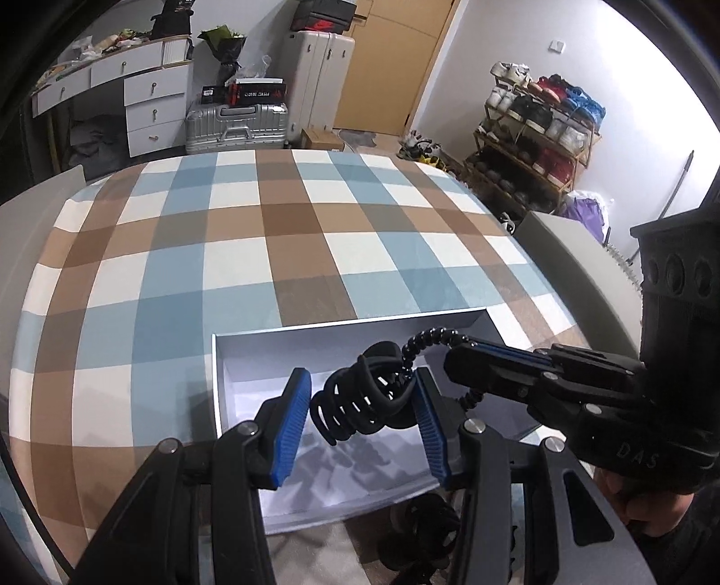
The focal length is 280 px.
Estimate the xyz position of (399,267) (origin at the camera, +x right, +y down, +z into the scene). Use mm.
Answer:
(42, -43, 292)

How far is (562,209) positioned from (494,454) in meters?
1.557

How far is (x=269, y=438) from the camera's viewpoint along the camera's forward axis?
0.072 meters

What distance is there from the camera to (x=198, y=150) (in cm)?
93.2

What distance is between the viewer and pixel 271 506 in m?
0.129

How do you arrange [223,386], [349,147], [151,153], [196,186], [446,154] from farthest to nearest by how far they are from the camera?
[446,154]
[349,147]
[151,153]
[196,186]
[223,386]

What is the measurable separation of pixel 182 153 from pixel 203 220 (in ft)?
4.308

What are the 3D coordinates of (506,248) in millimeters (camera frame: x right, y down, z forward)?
(235, -95, 397)

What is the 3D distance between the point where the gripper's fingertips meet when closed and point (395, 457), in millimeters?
81

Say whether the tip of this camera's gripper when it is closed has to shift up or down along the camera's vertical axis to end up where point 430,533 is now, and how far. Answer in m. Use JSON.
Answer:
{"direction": "down", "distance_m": 0.085}

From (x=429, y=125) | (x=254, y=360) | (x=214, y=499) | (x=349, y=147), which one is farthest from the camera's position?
(x=429, y=125)

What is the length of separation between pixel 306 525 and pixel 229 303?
0.179 m

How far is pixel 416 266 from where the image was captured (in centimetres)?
30.1

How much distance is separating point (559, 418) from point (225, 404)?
0.150m

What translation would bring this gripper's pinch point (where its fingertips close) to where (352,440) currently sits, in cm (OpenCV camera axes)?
(-0.5, 5.4, 3.9)

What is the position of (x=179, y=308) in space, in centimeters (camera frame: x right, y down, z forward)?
(-14.9, 0.1, 19.3)

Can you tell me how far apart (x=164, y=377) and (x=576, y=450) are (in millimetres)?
234

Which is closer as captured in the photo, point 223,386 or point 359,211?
point 223,386

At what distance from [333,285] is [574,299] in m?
0.409

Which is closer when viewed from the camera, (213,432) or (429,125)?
(213,432)

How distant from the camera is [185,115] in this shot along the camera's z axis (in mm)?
924

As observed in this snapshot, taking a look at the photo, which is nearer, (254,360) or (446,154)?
(254,360)

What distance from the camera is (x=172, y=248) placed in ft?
0.744

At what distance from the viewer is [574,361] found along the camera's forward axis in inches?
4.60

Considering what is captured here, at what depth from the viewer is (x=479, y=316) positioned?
0.634 feet

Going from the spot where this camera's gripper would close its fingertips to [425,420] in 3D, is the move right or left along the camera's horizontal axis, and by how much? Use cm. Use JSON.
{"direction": "right", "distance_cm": 2.3}

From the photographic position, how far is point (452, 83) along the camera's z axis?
1556 mm
